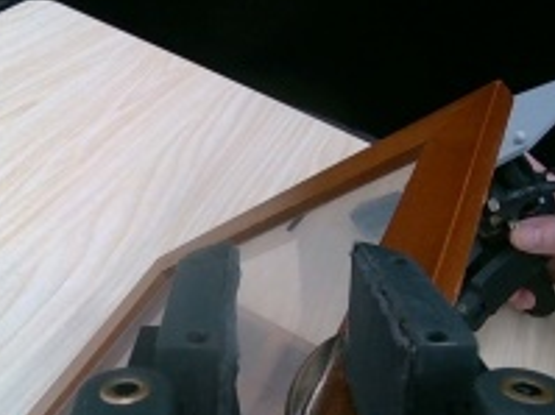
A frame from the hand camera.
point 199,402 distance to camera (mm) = 76
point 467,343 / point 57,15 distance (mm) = 596
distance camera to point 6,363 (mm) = 314
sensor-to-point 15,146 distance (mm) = 439
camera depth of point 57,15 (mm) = 584
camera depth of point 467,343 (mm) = 75
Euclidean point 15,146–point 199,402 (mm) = 413
